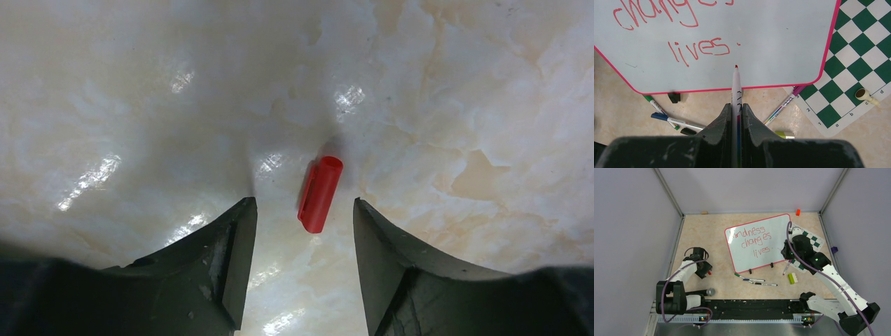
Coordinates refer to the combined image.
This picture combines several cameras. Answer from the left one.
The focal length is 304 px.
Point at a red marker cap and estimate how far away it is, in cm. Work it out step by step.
Position in the image: (321, 194)
Endpoints: (305, 188), (331, 198)
Apparent size = sqrt((331 - 305)^2 + (198 - 188)^2) = 28 px
Real size: about 1.4 cm
Distance from the camera = focal length * real size / apparent size = 304 * 1.4 / 28 = 15.2 cm
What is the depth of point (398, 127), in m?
0.14
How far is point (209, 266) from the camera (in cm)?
7.8
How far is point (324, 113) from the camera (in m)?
0.13
